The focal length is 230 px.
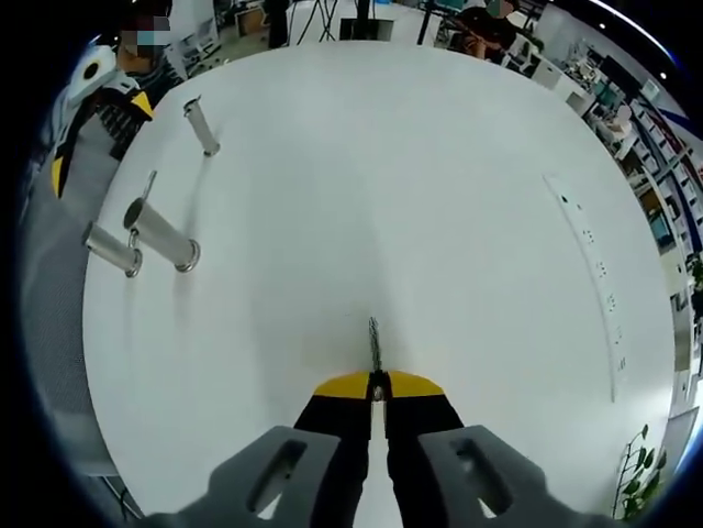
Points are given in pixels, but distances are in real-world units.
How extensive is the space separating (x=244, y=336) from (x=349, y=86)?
11.47 inches

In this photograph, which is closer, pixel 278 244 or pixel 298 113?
pixel 278 244

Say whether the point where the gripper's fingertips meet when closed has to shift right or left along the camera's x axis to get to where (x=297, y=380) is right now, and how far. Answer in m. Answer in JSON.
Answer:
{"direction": "left", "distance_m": 0.043}

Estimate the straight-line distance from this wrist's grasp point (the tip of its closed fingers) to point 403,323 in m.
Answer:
0.036

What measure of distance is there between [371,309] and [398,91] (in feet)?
0.867

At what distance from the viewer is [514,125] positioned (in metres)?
0.238

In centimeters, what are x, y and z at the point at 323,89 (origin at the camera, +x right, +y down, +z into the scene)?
(-5.2, -21.8, 21.8)

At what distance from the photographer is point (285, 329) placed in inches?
4.99

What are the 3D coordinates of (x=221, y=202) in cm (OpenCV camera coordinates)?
(-11.4, -5.2, 15.2)

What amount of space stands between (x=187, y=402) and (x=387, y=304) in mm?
152

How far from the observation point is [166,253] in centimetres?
10.7

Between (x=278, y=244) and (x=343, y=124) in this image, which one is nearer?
(x=278, y=244)

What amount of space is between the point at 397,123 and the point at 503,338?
0.213 m

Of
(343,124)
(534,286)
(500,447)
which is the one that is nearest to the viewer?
(500,447)

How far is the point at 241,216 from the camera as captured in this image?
0.150 meters

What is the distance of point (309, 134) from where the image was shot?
0.602 ft

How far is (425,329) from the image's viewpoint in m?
0.134

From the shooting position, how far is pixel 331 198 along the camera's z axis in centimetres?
16.0

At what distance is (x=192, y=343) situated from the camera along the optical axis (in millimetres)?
116

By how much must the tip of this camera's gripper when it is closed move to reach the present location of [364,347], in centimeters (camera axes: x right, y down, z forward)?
(-0.5, -1.8, 0.2)

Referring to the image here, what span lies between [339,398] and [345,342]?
0.151ft

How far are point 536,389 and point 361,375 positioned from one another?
0.137 meters

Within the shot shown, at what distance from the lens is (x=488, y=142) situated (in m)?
0.208

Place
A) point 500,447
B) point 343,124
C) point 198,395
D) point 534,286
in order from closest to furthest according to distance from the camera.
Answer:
point 500,447
point 198,395
point 534,286
point 343,124

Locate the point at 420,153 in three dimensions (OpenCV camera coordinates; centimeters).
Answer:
(4.8, -10.3, 18.5)

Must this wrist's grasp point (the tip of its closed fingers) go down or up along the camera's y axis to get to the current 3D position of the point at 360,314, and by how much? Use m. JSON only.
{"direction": "up", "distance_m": 0.036}

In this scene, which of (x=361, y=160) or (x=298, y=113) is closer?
(x=361, y=160)
